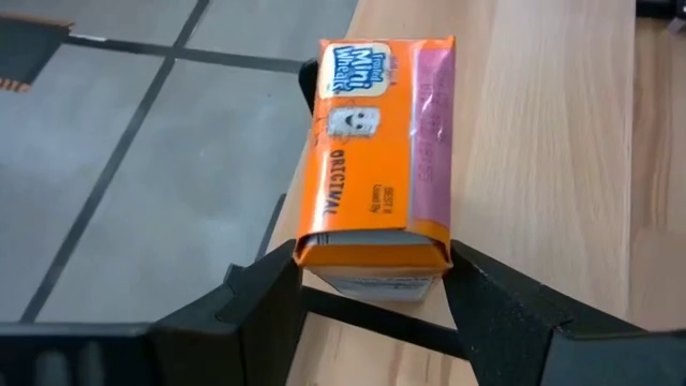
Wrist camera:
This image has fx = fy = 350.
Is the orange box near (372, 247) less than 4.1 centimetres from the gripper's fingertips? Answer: yep
